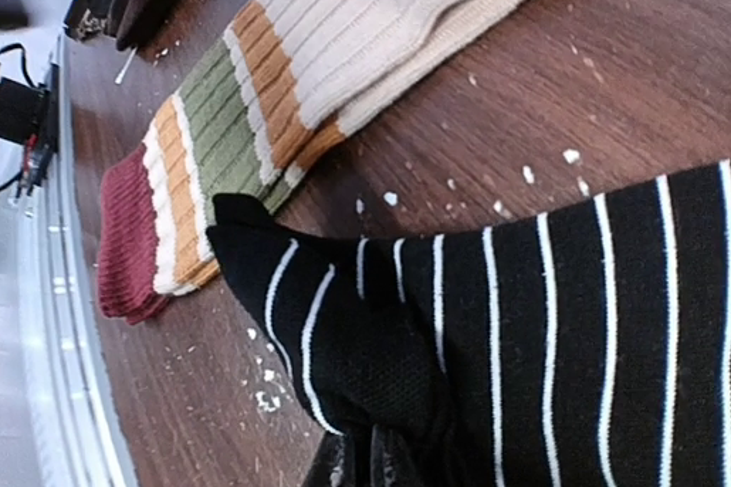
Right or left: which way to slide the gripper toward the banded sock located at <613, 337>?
My answer: right.
